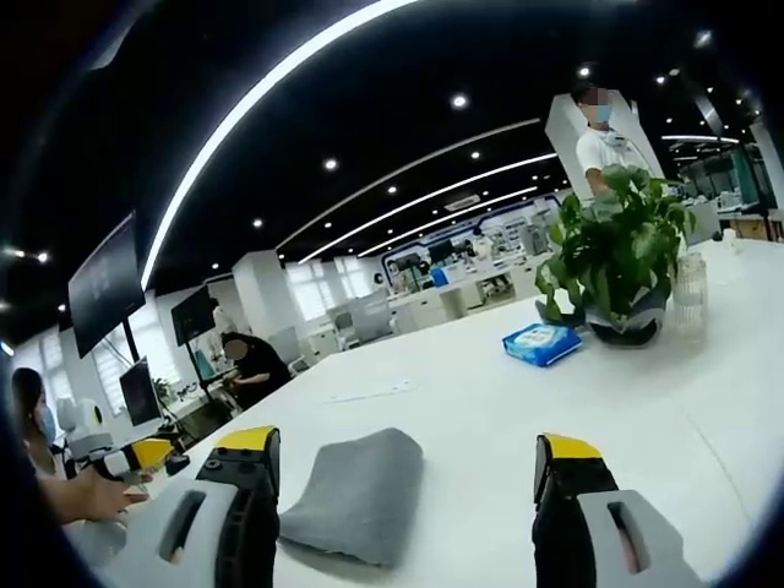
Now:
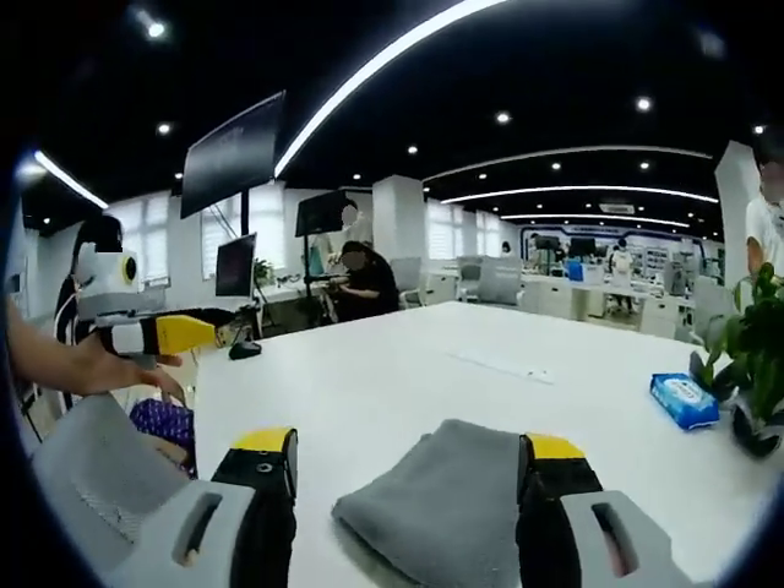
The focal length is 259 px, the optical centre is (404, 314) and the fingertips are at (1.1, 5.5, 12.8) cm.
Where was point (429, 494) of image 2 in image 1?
[321, 497]
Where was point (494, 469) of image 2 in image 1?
[359, 466]
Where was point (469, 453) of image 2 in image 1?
[341, 463]
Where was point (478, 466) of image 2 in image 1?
[348, 468]
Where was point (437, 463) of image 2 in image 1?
[321, 478]
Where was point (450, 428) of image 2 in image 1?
[324, 452]
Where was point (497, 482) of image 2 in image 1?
[364, 472]
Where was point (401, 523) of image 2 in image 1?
[309, 518]
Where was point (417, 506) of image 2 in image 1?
[315, 506]
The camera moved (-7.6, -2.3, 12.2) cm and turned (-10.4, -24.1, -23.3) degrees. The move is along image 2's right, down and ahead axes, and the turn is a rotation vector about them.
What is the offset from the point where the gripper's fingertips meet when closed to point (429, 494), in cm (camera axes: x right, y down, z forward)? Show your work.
In image 1: (321, 497)
Lens distortion: significant, but it mostly cancels in the depth
With the camera's turn undone = (321, 497) rotated by (10.4, 24.1, 23.3) degrees = (387, 405)
Shift in y = 405 - 494 = -89 px
Pixels from centre = 405 - 314 = 91 px
Depth = (focal length · move down - pixels from centre · move ahead) / shift = (259 · (-2.3) - 91 · 12.2) / (-89) = (-595.7 - 1110.2) / (-89) = -1705.9 / (-89) = 19.2 cm
Right of the camera ≈ 2.2 cm
Down from the camera ≈ 16.2 cm
Offset = (right, down, depth) - fingertips = (2.2, 16.2, 19.2) - (1.1, 5.5, 12.8) = (1.1, 10.7, 6.4) cm
Would closing now pinch that exact spot? no
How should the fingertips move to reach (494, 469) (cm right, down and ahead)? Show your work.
In image 1: (359, 466)
Lens distortion: too large to triangulate
Depth by eye ≈ 19.8 cm
Right of the camera ≈ 8.3 cm
Down from the camera ≈ 14.4 cm
Offset = (right, down, depth) - fingertips = (8.3, 14.4, 19.8) - (1.1, 5.5, 12.8) = (7.2, 8.9, 7.0) cm
Would closing now pinch that exact spot? no
